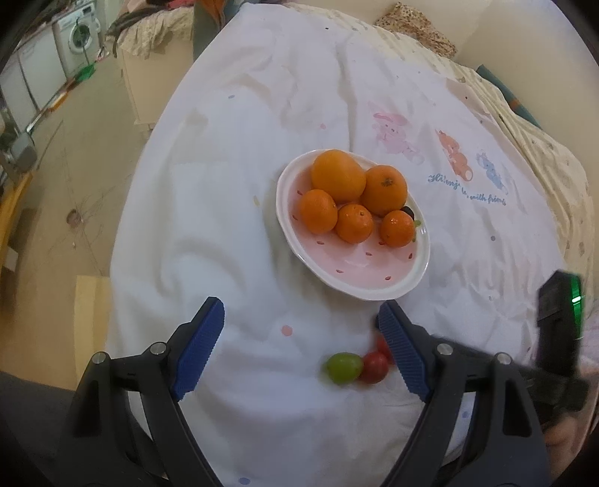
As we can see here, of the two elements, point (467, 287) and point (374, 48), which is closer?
point (467, 287)

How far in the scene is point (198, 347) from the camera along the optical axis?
0.08 m

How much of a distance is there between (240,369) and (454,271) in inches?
11.51

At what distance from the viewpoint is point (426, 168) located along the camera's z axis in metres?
0.35

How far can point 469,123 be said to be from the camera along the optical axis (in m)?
0.51

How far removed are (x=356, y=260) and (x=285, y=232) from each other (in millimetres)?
92

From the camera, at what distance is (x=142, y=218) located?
0.21m

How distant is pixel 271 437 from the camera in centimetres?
13.7

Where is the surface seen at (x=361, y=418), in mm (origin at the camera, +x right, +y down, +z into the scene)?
(56, 166, 162)

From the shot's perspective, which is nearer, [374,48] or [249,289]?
[249,289]

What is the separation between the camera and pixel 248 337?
174 millimetres

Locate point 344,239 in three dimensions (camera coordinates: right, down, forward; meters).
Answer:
(0.047, -0.001, 0.241)

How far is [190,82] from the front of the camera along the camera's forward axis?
256 mm

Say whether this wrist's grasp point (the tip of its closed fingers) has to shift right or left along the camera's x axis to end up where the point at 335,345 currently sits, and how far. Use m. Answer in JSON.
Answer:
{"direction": "right", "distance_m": 0.033}

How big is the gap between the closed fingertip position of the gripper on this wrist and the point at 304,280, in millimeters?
87

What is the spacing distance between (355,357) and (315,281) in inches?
3.27

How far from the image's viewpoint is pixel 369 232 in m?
0.24

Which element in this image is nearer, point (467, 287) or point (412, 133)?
point (467, 287)

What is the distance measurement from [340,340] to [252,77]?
1.245 feet

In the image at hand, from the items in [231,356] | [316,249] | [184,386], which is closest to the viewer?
[184,386]

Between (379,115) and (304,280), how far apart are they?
1.148 feet

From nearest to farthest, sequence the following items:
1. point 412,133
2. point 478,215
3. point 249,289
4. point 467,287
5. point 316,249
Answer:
point 249,289
point 316,249
point 467,287
point 478,215
point 412,133

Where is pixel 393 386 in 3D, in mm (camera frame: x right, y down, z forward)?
(95, 149, 189)

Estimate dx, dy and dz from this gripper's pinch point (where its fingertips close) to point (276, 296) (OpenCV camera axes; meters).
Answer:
(-0.022, 0.015, 0.070)

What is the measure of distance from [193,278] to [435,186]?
0.37 meters

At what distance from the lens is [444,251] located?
27.8 cm

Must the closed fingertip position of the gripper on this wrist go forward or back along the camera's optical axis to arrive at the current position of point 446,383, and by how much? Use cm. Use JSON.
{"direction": "back", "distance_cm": 7.9}
